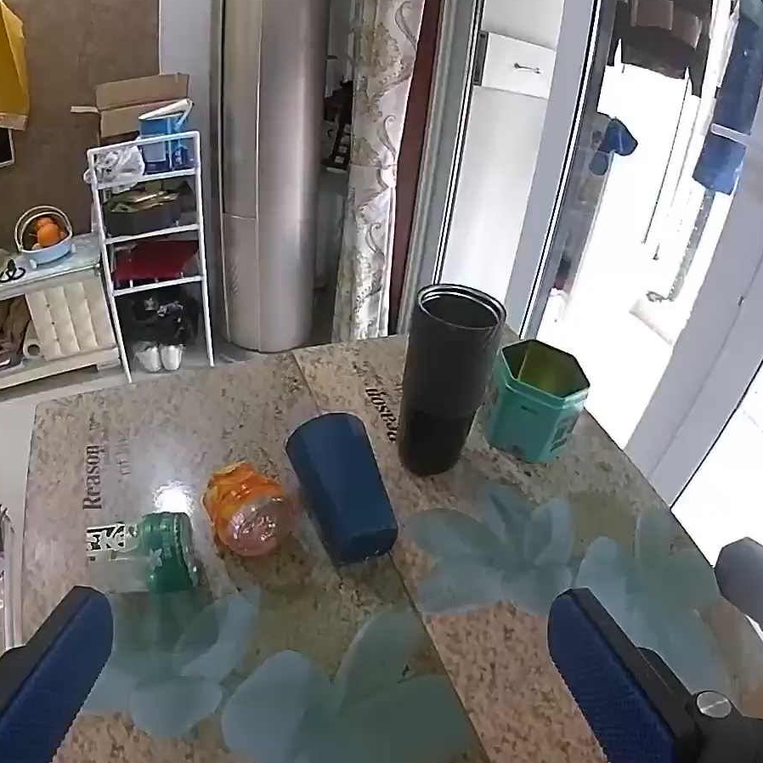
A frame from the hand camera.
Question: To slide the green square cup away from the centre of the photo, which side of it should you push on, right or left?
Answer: Left.

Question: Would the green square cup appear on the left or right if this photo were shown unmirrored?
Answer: Right.

